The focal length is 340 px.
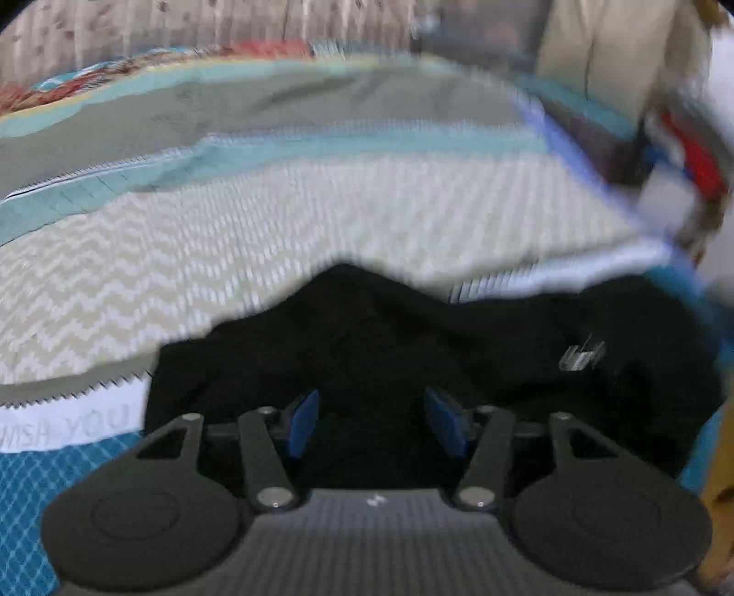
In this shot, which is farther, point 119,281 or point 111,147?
point 111,147

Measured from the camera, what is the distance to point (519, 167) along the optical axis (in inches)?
19.41

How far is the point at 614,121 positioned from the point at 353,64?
0.553 metres

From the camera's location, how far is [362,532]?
5.1 cm

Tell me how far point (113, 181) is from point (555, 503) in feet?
1.697

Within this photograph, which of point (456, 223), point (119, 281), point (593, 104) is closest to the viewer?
point (119, 281)

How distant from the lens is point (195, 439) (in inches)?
2.99

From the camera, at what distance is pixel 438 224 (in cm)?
32.6

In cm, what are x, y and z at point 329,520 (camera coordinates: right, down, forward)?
(-0.8, 3.7, 5.3)

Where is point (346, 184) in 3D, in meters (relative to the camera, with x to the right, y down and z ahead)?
(-0.033, -0.148, 0.369)

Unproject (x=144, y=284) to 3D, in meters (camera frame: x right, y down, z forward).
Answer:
(-0.189, -0.025, 0.232)

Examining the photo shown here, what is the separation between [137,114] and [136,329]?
43.7cm

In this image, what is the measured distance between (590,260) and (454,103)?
0.428m

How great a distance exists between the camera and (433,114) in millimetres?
530

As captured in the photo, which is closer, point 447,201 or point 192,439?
point 192,439

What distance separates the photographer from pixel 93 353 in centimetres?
17.9

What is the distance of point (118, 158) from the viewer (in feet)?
1.117

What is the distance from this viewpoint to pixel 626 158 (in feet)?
1.702

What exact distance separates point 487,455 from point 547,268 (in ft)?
0.867

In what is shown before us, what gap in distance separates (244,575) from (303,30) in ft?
4.473

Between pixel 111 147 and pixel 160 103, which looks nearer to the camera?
pixel 111 147

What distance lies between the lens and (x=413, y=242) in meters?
0.298

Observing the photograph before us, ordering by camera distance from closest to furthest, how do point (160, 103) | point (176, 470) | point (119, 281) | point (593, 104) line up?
point (176, 470), point (119, 281), point (160, 103), point (593, 104)
